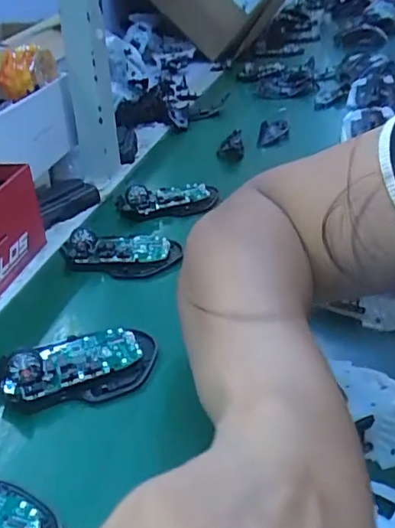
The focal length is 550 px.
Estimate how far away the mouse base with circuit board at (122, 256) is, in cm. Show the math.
Opposite edges: (61, 247), (181, 260)
True size ≈ 11.7 cm
Size in the image = √((181 - 61)² + (260 - 247)²) = 121 px
Distance = focal length · true size / size in the image = 550 · 11.7 / 121 = 53.2 cm
